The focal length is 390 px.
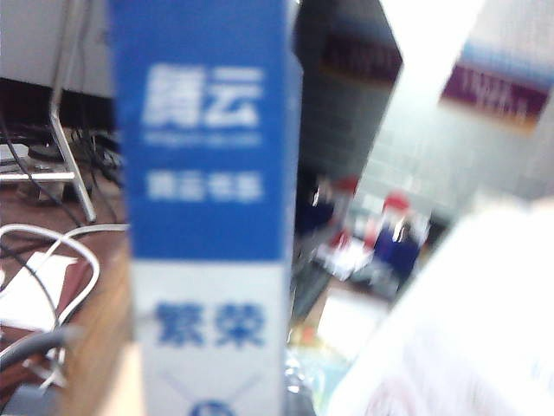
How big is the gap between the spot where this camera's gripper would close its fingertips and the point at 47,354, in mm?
408

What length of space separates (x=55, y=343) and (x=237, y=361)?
43.7 cm

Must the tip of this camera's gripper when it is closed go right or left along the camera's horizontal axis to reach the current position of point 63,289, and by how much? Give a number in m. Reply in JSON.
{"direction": "left", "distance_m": 0.300}

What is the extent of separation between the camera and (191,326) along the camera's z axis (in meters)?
0.06

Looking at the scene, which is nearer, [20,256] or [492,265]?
[492,265]

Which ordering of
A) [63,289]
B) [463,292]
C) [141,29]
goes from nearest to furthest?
[141,29] < [463,292] < [63,289]

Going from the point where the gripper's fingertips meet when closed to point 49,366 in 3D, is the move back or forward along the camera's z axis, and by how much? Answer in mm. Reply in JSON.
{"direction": "forward", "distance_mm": 307}

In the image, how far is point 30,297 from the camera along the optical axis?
0.51 metres

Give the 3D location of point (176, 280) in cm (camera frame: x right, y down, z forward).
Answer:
(-1.7, 1.1, 6.1)

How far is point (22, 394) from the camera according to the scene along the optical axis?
0.34 meters

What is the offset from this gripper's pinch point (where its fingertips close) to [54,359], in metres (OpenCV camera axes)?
(-0.230, 0.118, 0.314)

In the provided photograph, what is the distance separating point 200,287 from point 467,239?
0.721ft

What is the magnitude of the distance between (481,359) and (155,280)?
177mm

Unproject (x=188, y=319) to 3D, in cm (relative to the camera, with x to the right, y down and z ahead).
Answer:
(-1.5, 1.8, 6.3)

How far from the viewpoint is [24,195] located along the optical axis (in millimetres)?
733

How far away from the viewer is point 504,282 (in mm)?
211

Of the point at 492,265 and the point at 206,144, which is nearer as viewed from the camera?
the point at 206,144

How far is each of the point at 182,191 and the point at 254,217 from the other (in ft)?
0.04

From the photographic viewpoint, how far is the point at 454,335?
0.648 ft

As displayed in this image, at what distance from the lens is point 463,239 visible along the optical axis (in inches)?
9.57

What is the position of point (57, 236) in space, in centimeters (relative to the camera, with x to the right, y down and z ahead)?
(-38.2, 4.6, 66.6)

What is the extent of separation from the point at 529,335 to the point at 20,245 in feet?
2.20

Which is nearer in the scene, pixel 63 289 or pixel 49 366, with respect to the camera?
pixel 49 366

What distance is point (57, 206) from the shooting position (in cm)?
76.7

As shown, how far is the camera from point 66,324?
494mm

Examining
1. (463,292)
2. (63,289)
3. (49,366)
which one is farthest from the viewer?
(63,289)

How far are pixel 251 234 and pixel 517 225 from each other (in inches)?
9.12
